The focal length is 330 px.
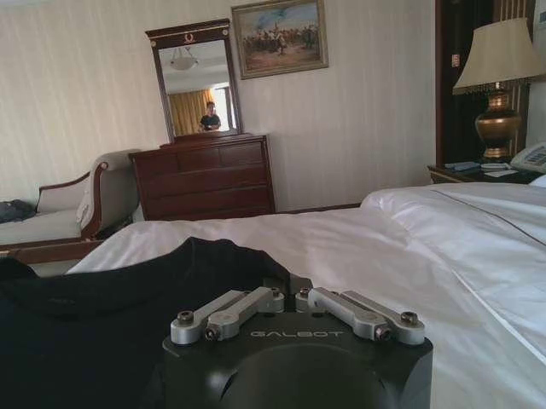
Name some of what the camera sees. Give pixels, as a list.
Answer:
- black fabric (103, 324)

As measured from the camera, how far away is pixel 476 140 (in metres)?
2.922

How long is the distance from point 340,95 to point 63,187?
2813mm

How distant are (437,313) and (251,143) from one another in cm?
232.9

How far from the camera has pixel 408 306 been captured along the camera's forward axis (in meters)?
0.602

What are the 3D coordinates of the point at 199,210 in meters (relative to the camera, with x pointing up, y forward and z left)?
(-0.036, 2.906, 0.608)

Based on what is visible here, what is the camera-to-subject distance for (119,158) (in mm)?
2694

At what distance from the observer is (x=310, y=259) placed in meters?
0.877

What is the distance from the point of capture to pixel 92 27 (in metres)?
3.017

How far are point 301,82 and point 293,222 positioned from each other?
2.250m

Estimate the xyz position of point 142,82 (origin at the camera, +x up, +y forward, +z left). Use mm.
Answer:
(1173, 3123, 1196)

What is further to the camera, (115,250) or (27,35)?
(27,35)

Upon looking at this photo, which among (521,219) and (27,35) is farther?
(27,35)

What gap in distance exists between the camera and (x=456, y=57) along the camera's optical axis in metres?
2.826

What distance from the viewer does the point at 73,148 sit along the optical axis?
10.808 feet

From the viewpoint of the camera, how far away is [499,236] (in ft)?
2.322

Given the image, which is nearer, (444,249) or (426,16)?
(444,249)

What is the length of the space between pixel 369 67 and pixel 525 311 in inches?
115.35
